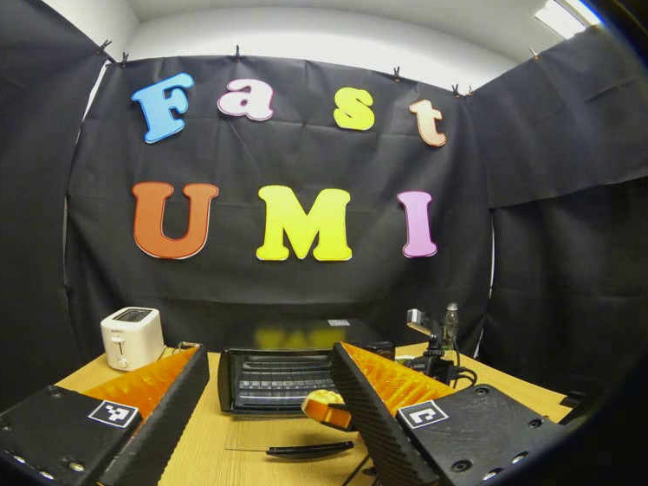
- So which is further, the spot at pixel [184, 60] or the spot at pixel [65, 273]?
1: the spot at pixel [65, 273]
2: the spot at pixel [184, 60]
- 2
- Give the depth of the spot at pixel [271, 72] relative to the camera.
1: 23.1 cm
2: 46.5 cm
3: 93.6 cm
- 3
- Distance of the spot at pixel [409, 196] from the lens?
1: 163.3 cm
2: 100.2 cm
- 2
- What distance separates the spot at pixel [409, 196] from the spot at pixel [184, 60]?
1: 296.8 cm
2: 476.6 cm
3: 115.1 cm
4: 184.9 cm
- 3
